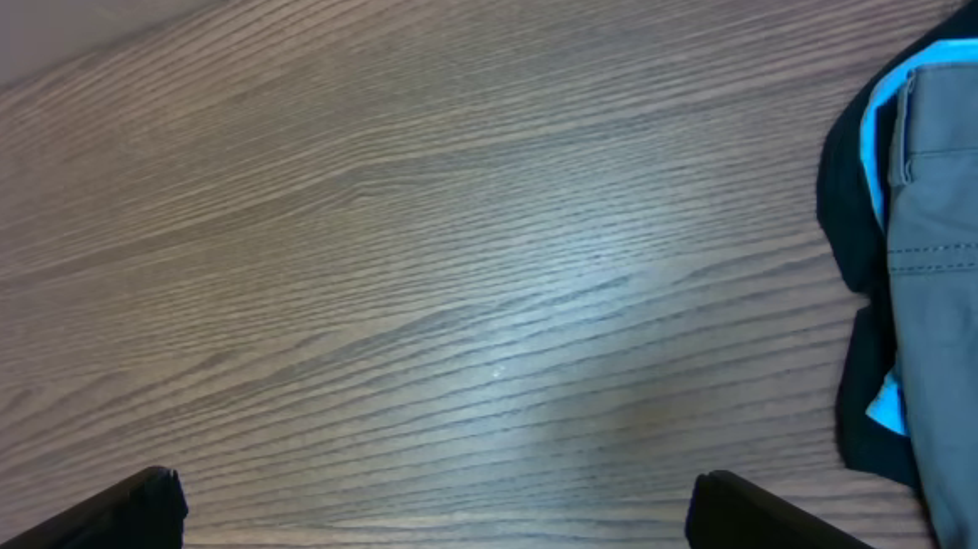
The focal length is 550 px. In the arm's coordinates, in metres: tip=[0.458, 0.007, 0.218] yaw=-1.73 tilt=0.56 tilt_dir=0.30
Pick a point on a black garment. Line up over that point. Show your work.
Black garment: pixel (844, 183)
Going straight down, the gripper lands at: (542, 384)
Gap right in the picture: about 0.151 m
Gap up in the picture: about 0.103 m
Picture right, in the arm's axes = (cos(yaw), sin(yaw)) = (cos(-1.73), sin(-1.73)) = (-0.159, -0.987)
Picture up, in the arm's axes = (-sin(yaw), cos(yaw)) = (0.987, -0.159)
Move = gap right * picture right + gap up * picture up = 0.151 * (-0.159, -0.987) + 0.103 * (0.987, -0.159) = (0.078, -0.165) m
Target = tip + move = (0.458, 0.007) + (0.078, -0.165) = (0.536, -0.158) m
Distance to move = sqrt(0.078^2 + (-0.165)^2) = 0.183 m
Lined up to begin with (within 0.02 m)? 0.183 >= 0.02, so no
